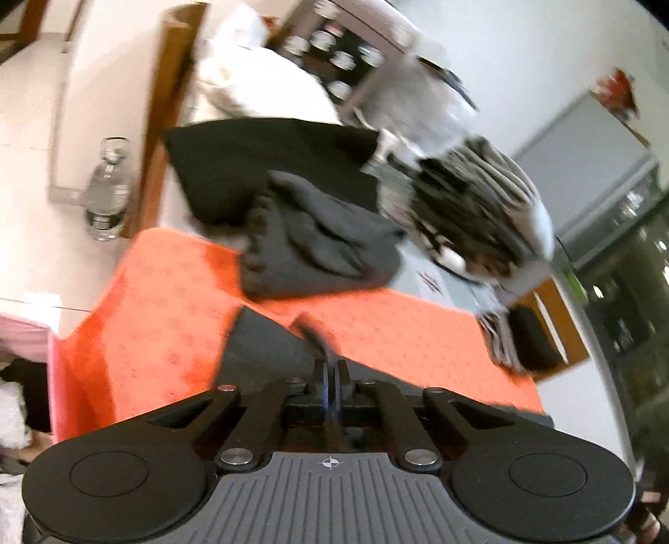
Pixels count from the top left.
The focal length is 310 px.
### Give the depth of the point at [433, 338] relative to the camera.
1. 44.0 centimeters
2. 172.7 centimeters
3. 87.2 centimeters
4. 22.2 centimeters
1

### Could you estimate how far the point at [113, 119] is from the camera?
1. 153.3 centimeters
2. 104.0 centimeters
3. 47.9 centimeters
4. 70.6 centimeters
4

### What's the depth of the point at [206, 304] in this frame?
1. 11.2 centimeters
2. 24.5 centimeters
2

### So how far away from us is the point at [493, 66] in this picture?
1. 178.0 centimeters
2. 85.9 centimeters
2

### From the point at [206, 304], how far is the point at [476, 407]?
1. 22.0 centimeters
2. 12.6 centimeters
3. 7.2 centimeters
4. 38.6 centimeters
1

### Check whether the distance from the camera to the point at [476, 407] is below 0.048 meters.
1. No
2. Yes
1

